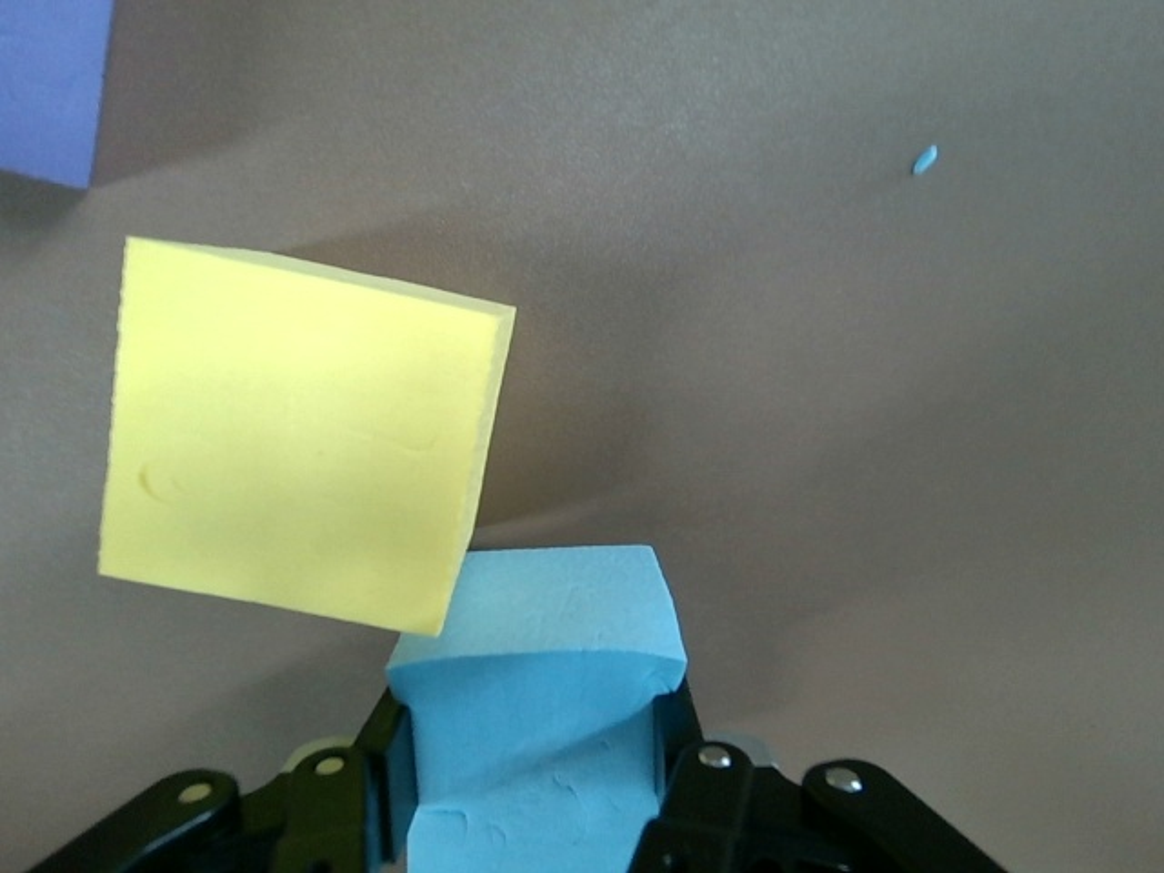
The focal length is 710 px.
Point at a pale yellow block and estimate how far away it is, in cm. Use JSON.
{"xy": [304, 404], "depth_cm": 11.9}
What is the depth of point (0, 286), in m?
0.167
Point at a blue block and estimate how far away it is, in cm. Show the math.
Position in the image: (539, 768)
Edge pixels: (411, 709), (652, 709)
Size in pixels = 652 - 411 = 241 px
Actual size: about 4.5 cm
Depth = focal length * actual size / size in pixels = 710 * 4.5 / 241 = 13.3 cm
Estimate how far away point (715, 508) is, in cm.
18.7
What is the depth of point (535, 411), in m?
0.180
